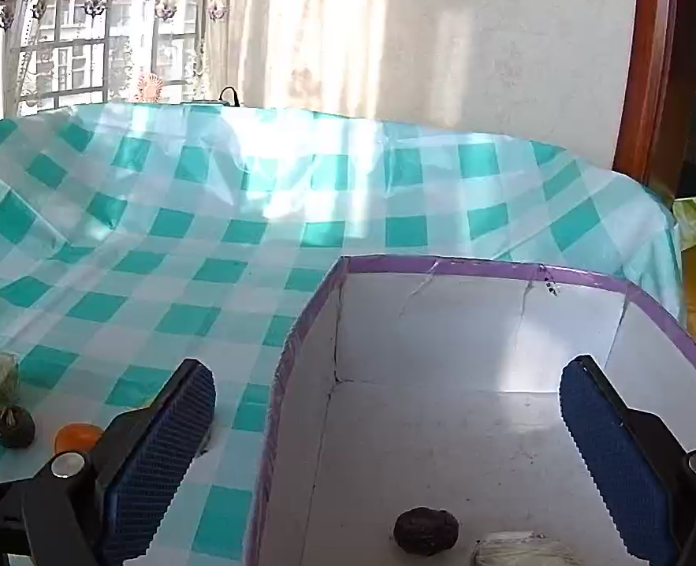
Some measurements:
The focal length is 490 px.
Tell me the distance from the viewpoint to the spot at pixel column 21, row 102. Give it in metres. 1.126 m
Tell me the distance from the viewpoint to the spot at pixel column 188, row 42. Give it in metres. 1.426 m
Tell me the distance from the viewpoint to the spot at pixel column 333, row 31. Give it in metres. 1.163 m
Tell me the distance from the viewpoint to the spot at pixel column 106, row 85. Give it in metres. 1.336 m
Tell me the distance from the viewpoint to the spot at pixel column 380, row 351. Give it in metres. 0.395 m
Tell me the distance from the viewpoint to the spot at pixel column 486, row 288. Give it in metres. 0.374 m
